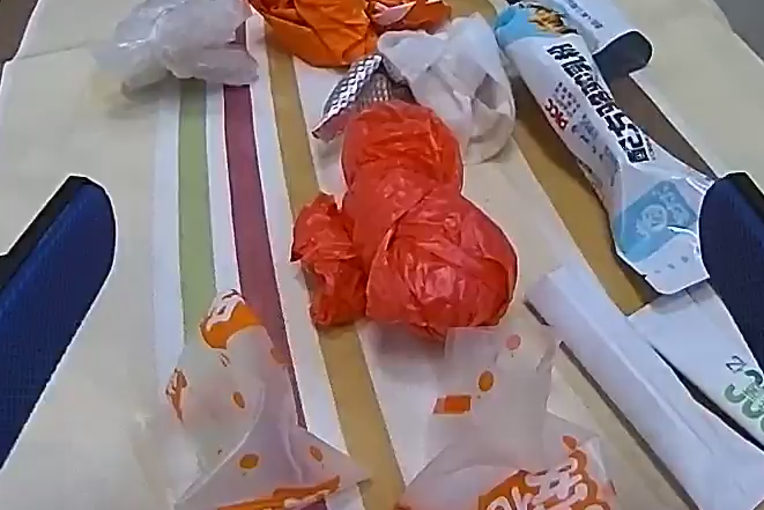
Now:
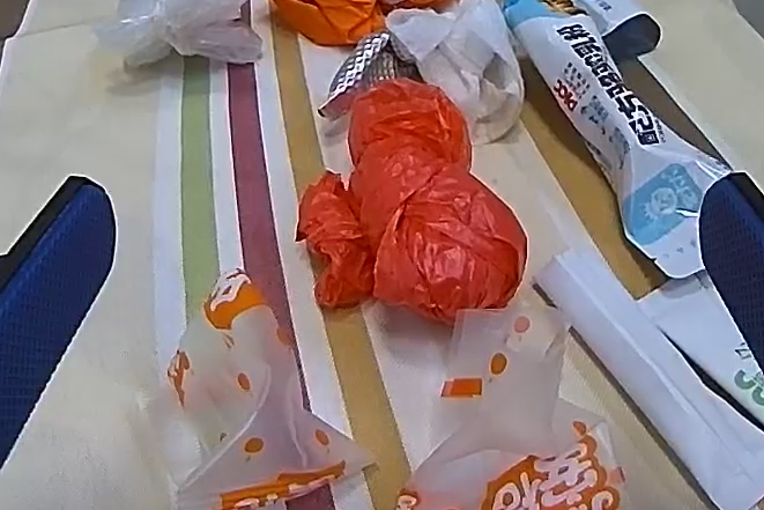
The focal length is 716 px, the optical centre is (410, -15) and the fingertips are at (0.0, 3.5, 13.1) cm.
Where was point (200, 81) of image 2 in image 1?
[197, 103]
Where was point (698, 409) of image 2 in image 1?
[689, 424]
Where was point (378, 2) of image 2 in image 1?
[371, 24]
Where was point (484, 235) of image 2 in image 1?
[475, 254]
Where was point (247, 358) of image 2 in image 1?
[243, 377]
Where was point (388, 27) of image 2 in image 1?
[381, 48]
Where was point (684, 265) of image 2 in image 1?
[674, 280]
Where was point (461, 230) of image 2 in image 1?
[452, 250]
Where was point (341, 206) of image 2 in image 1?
[335, 226]
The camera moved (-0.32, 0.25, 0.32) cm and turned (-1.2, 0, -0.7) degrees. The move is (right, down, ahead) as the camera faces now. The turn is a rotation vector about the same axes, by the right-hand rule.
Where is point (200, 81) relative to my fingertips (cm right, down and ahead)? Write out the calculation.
Match in image 1: (197, 103)
Lens distortion: small
With the camera's turn undone = (197, 103) rotated by (1.2, 0, 0.7) degrees = (196, 85)
Shift in x = 196 - 200 = -4 px, too small to triangulate
Depth ≈ 28.8 cm
Right of the camera ≈ -8.8 cm
Down from the camera ≈ 4.0 cm
From the fingertips = (right, down, depth) - fingertips = (-8.8, 4.0, 28.8) - (0.0, 3.5, 13.1) = (-8.8, 0.5, 15.7) cm
Between the fingers? no
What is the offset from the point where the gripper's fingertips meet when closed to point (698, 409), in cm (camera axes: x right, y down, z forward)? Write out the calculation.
Match in image 1: (689, 424)
Lens distortion: too large to triangulate
Depth ≈ 14.4 cm
Right of the camera ≈ 7.2 cm
Down from the camera ≈ 10.5 cm
From the fingertips = (right, down, depth) - fingertips = (7.2, 10.5, 14.4) - (0.0, 3.5, 13.1) = (7.2, 7.0, 1.3) cm
Between the fingers? no
